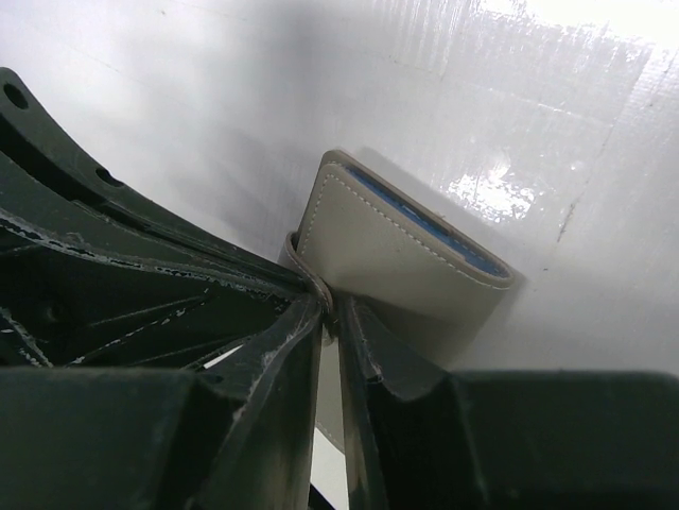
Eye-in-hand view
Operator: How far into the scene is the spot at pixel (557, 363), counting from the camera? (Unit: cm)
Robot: 12.2 centimeters
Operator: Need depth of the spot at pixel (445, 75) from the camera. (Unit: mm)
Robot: 121 millimeters
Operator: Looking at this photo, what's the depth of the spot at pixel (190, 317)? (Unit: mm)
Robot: 138 millimeters
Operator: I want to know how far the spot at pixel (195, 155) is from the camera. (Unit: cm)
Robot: 21.8 centimeters
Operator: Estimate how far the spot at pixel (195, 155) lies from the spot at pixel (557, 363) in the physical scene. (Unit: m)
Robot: 0.194 meters
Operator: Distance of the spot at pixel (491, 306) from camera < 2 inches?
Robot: no
